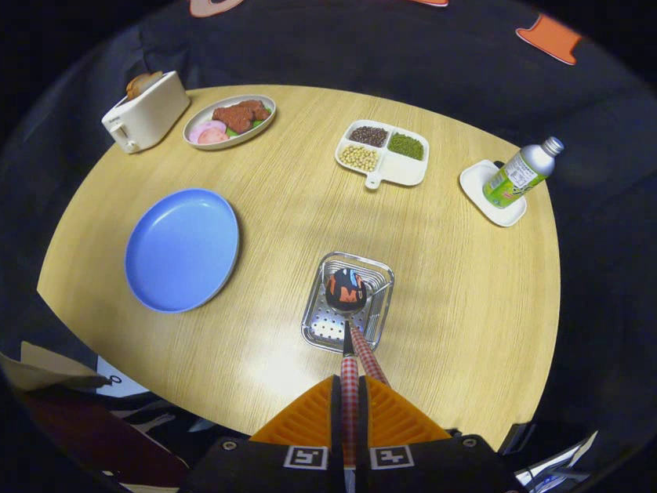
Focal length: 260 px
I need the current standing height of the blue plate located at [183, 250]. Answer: Approx. 20 mm
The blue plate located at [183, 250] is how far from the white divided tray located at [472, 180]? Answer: Approx. 497 mm
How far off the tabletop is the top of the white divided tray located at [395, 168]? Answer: Approx. 19 mm
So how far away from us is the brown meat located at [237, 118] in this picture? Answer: Approx. 376 mm
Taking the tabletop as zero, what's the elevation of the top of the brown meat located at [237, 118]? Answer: Approx. 34 mm
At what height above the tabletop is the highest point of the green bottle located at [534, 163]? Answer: Approx. 173 mm
